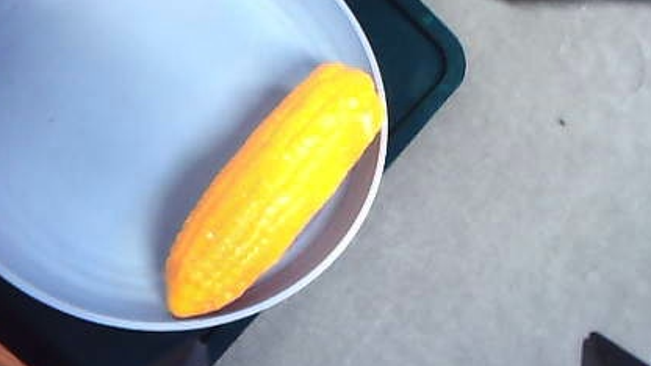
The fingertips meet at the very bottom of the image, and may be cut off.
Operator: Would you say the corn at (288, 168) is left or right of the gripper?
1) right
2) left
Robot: 2
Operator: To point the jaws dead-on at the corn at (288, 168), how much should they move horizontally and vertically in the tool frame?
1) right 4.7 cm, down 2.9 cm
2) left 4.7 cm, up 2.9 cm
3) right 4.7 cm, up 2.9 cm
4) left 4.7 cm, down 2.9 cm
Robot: 4
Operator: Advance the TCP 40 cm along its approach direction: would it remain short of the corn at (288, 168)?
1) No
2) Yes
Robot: 1
